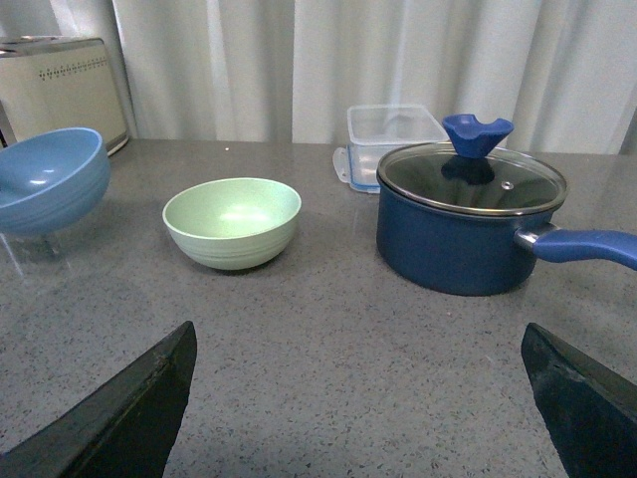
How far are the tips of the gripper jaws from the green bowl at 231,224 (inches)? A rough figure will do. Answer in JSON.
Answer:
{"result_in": 14}
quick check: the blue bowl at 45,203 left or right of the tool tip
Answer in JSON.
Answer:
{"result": "left"}
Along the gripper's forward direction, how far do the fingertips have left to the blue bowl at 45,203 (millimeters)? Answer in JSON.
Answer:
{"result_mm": 229}
